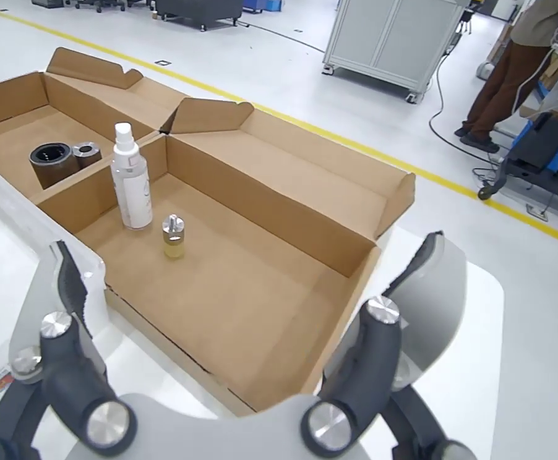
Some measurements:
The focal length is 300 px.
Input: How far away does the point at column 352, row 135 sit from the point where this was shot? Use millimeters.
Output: Roughly 2096 millimeters.
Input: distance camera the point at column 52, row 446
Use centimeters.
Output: Roughly 20.3 centimeters.
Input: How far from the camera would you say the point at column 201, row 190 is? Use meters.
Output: Roughly 0.436 meters.
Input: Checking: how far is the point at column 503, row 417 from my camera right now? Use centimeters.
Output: Roughly 94.8 centimeters.
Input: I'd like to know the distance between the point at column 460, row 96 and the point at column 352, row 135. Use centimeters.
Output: Roughly 184.6 centimeters.
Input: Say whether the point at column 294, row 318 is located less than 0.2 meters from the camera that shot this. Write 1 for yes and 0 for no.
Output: 0
